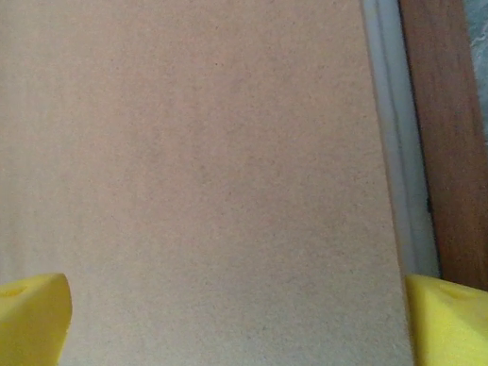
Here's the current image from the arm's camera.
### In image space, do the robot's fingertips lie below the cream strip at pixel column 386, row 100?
yes

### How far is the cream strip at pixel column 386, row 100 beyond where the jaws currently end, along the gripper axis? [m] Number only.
0.042

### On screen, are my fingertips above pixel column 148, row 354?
yes

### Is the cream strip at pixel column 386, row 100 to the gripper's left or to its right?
right

